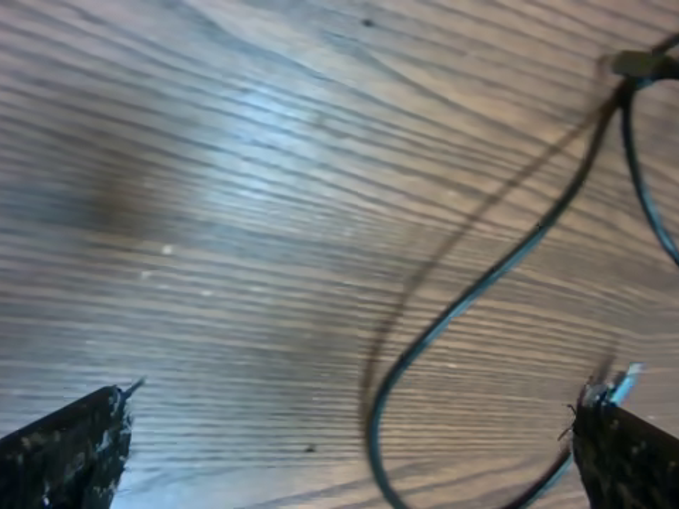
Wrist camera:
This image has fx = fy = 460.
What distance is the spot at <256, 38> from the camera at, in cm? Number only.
15.5
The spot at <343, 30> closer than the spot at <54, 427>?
No.
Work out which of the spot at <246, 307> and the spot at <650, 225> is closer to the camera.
spot at <246, 307>
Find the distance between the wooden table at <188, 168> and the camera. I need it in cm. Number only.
15.4
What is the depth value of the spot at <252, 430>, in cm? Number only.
17.5
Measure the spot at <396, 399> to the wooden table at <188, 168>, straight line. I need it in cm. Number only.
12.4
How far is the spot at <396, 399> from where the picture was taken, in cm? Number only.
19.6
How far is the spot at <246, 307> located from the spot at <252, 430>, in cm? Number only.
4.8
